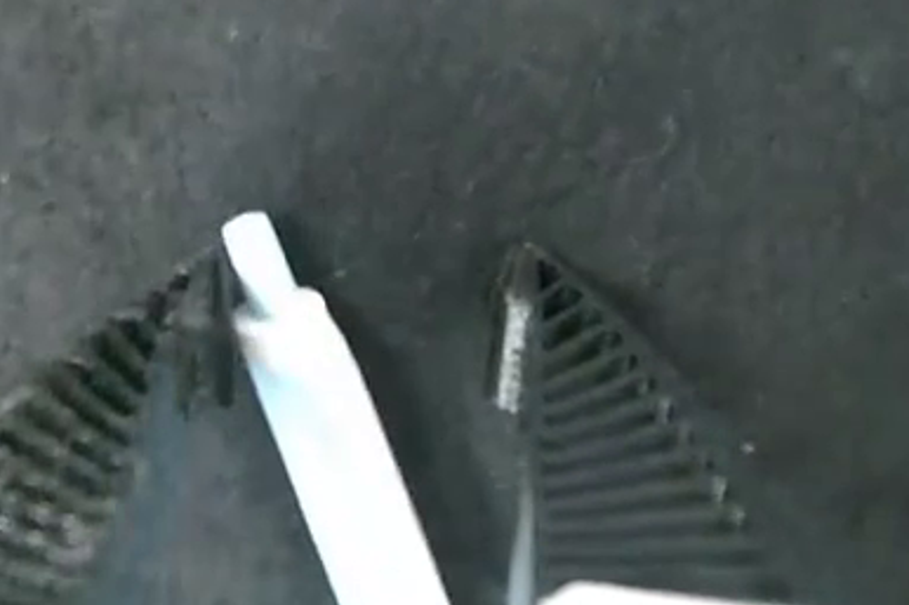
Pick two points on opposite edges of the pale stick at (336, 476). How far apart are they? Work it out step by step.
True size ≈ 1.2 cm
Edge pixels: (295, 492), (392, 455)
Size in the image = √((392 − 295)² + (492 − 455)²) = 104 px
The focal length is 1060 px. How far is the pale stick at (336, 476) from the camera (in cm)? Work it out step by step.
Depth = focal length × true size ÷ size in the image = 1060 × 1.2 ÷ 104 = 12.2 cm
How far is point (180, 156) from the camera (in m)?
0.12
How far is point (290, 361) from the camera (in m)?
0.12
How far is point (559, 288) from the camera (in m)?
0.11
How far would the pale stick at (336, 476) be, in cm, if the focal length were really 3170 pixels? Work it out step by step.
Depth = focal length × true size ÷ size in the image = 3170 × 1.2 ÷ 104 = 36.6 cm
